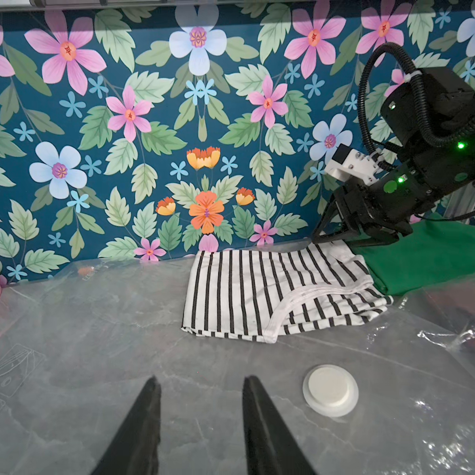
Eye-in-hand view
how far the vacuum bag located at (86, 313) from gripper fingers 14.5 in
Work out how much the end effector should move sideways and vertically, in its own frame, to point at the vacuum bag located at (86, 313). 7.3 in left, 7.6 in down
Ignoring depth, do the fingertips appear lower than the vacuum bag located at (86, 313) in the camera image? yes
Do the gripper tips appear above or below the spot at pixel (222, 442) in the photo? above
